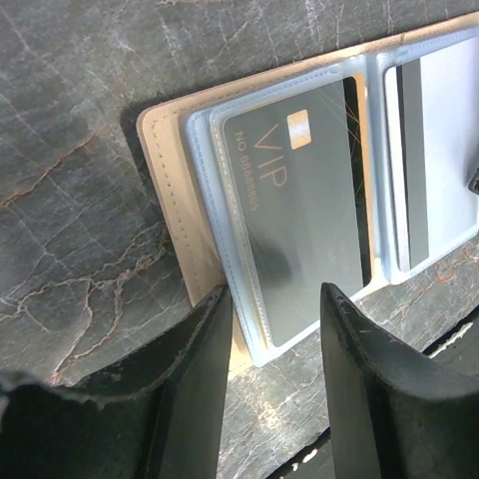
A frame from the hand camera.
What distance along the pointing axis separates the jaws from the black VIP credit card at <292, 140> (millimeters)? Leave out the unit.
32
How much left-right adjustment before the fingers are lined up with the black VIP credit card at <292, 140> (millimeters)? Leave out the unit. Use signs: + is right.
6
